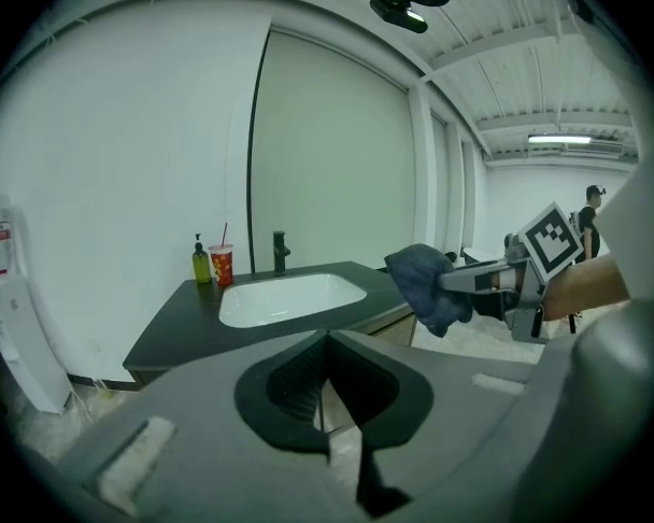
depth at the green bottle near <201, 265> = 19 inches.
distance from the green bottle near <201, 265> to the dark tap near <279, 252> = 11 inches.
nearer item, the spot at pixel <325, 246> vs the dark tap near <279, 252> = The dark tap near <279, 252>.
